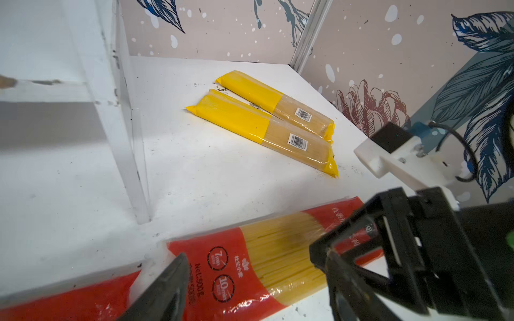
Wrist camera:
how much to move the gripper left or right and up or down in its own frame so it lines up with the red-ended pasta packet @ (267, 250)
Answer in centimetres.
Right: 1.5 cm; down: 9.7 cm.
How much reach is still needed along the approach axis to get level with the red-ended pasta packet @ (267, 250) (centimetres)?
7.9 cm.
